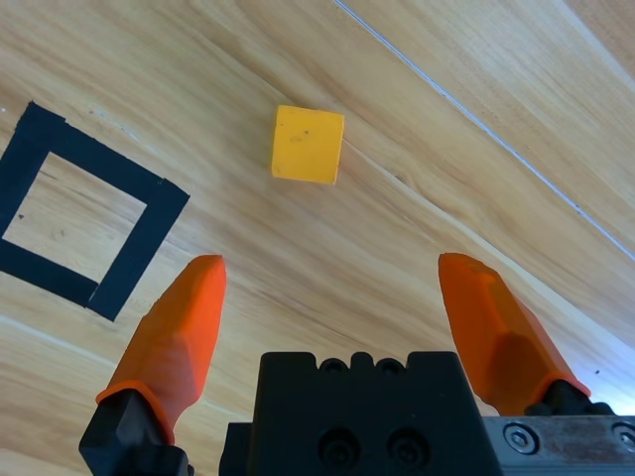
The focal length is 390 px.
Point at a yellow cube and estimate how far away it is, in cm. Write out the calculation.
Position in the image: (308, 144)
Edges: (302, 181), (311, 109)
Span in the image = √((311 - 302)² + (181 - 109)²) = 73 px
True span ≈ 4.0 cm
Distance from the camera = focal length × true span / span in the image = 390 × 4.0 / 73 = 21.4 cm
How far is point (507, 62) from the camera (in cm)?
27.4
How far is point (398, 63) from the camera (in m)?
0.260
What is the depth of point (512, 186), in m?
0.300
